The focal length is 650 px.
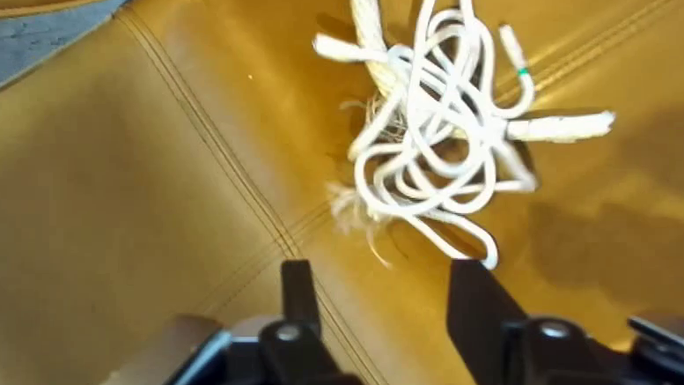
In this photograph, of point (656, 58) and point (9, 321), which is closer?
point (9, 321)

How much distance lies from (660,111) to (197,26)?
315 mm

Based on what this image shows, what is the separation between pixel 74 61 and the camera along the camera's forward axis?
1.398 feet

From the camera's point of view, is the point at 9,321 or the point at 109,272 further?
the point at 109,272

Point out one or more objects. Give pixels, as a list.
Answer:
- tangled rope [491, 130]

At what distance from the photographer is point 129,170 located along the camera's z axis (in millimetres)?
426

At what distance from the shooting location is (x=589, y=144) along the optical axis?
0.45m

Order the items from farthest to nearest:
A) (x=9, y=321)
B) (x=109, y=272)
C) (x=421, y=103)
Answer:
(x=421, y=103) → (x=109, y=272) → (x=9, y=321)

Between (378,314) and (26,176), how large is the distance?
10.89 inches

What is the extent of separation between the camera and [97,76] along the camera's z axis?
0.43m

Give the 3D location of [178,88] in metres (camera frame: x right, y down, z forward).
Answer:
(-0.121, -0.077, 0.473)

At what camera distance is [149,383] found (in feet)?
0.35

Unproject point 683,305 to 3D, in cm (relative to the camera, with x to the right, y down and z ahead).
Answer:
(22.3, 7.5, 44.8)

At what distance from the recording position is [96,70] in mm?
433

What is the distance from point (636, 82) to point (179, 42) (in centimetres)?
30.8

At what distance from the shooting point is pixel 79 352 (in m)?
0.35

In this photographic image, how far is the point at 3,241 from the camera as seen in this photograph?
0.34 meters

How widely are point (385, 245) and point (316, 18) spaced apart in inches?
6.85
